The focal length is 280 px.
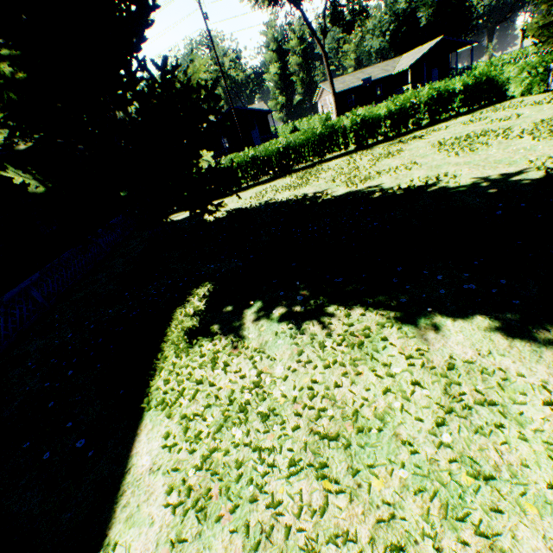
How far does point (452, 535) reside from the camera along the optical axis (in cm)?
203

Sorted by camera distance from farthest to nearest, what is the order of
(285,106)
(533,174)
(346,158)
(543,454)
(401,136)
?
1. (285,106)
2. (401,136)
3. (346,158)
4. (533,174)
5. (543,454)

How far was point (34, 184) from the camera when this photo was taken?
6.72 m

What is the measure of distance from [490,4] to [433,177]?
386 ft

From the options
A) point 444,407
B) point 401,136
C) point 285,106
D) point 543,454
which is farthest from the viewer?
point 285,106

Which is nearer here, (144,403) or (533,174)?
(144,403)

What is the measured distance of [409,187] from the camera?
8656 millimetres

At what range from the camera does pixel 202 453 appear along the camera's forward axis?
10.2ft

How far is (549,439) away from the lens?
7.70 feet

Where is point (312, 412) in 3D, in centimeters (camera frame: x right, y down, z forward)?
(41, 157, 319)

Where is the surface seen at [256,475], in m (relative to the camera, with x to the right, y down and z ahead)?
(-0.20, 2.00, 2.78)

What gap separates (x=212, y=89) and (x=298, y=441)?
9380 millimetres

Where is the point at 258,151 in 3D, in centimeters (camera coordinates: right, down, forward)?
(-111, -785, 1739)

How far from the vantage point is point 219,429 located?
332 cm

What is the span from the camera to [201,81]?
10.9 meters

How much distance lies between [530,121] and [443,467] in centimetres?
1515

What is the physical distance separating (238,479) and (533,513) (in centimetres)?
239

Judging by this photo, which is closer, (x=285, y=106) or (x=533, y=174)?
(x=533, y=174)

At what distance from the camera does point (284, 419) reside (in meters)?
3.16

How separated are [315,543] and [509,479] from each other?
162cm

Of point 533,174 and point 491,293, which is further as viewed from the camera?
point 533,174

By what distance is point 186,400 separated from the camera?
390 cm

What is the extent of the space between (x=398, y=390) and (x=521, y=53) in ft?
201
